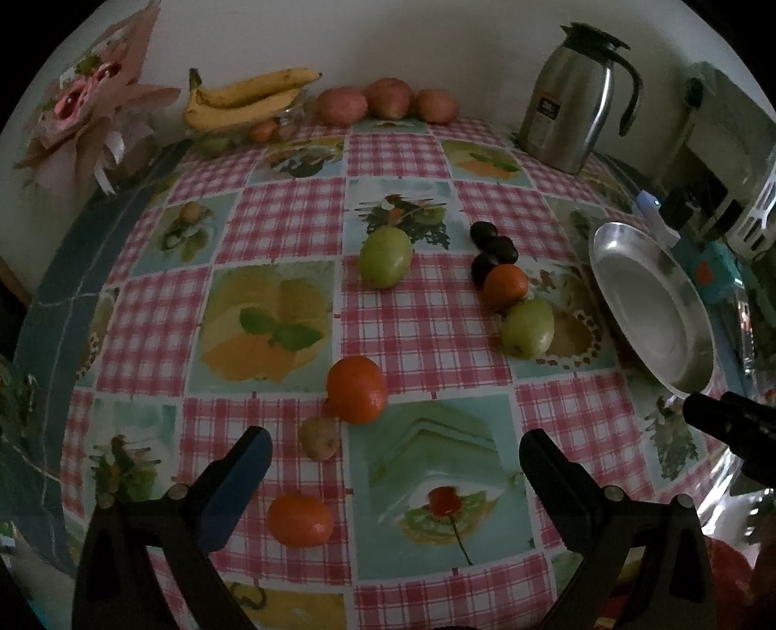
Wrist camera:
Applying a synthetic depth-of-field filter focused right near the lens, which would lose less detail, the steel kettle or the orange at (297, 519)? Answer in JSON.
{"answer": "the orange"}

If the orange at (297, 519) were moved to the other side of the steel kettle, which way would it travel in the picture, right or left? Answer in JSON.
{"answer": "right"}

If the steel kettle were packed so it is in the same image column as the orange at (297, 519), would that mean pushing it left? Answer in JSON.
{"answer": "yes"}

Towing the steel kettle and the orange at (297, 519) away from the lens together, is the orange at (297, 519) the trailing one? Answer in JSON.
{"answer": "yes"}

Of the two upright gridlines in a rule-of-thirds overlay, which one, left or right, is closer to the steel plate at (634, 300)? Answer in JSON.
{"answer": "right"}

